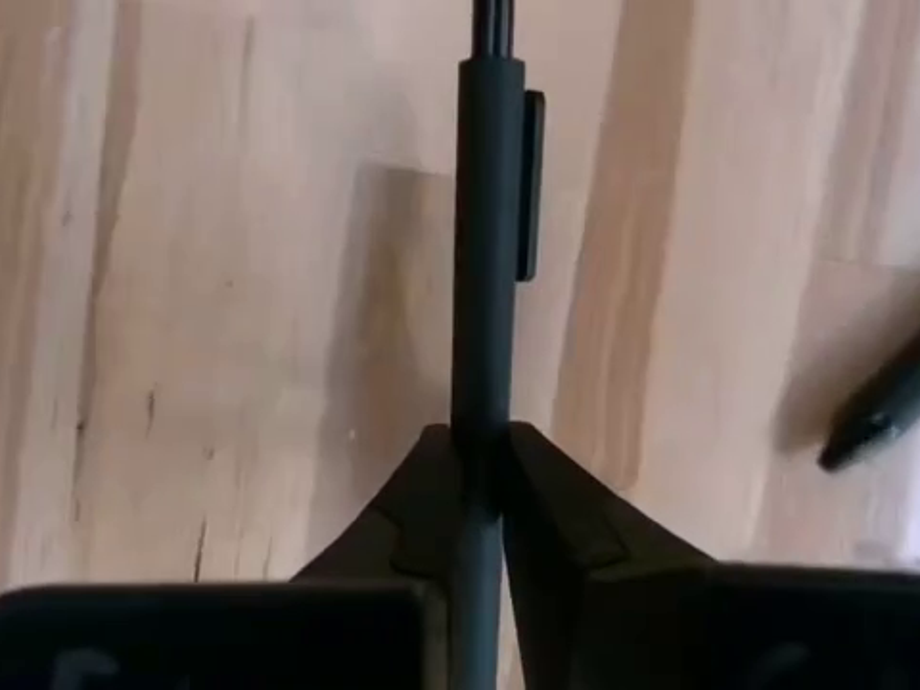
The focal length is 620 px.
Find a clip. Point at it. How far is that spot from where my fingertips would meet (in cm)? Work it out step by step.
Where the fingertips would meet: at (476, 450), depth ≈ 10.9 cm
Clip: at (529, 173), depth ≈ 9.8 cm
Forward = object depth - fingertip depth = 9.8 - 10.9 = -1.1 cm
Right of the fingertips ≈ 0.7 cm
Down from the fingertips ≈ -4.6 cm
Distance = sqrt(forward^2 + right^2 + down^2) = sqrt((-1.1)^2 + 0.7^2 + (-4.6)^2) = 4.8 cm
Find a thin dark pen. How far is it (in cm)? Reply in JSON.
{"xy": [485, 250], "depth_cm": 9.4}
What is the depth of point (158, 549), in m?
0.120
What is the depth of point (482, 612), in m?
0.094
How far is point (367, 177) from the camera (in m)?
0.113
